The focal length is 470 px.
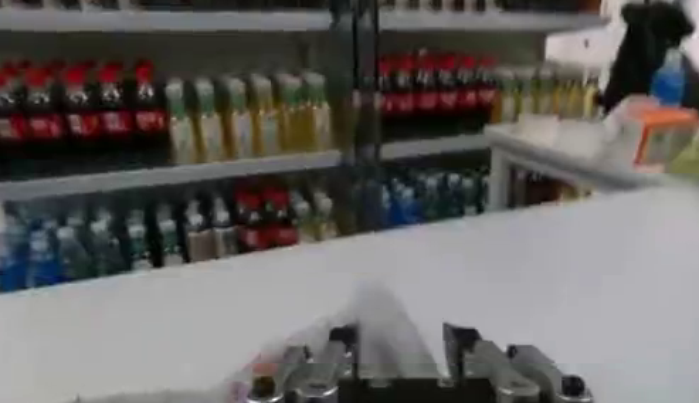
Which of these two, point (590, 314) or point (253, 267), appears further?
point (253, 267)

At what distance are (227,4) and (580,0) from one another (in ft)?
3.715

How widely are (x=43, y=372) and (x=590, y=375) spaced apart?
1.330 ft

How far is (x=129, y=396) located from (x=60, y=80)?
102.6cm

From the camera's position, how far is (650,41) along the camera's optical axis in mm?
1270

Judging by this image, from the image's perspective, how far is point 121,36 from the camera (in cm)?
135.7

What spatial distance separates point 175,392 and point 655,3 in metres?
1.623

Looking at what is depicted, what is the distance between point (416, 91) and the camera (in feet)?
4.559

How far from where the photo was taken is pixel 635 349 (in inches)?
13.94

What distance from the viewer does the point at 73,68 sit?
1201mm

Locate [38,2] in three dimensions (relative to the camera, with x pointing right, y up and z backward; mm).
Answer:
(-673, 432, -1069)

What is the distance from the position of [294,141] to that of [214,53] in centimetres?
42.2

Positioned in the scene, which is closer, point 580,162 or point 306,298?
point 306,298

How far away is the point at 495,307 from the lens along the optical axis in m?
0.419

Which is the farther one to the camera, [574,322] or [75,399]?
[574,322]

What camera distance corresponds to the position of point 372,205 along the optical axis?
128.3 centimetres

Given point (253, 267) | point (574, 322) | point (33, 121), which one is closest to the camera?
point (574, 322)

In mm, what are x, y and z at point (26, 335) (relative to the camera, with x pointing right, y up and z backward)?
(-270, -112, -400)

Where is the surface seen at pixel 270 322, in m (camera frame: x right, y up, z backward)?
(-0.069, -0.106, -0.409)

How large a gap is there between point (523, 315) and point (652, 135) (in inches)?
26.88

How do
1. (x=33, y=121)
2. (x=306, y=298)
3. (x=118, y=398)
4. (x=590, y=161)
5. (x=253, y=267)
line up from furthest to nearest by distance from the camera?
1. (x=33, y=121)
2. (x=590, y=161)
3. (x=253, y=267)
4. (x=306, y=298)
5. (x=118, y=398)

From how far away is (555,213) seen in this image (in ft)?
2.114

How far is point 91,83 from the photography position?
3.703ft
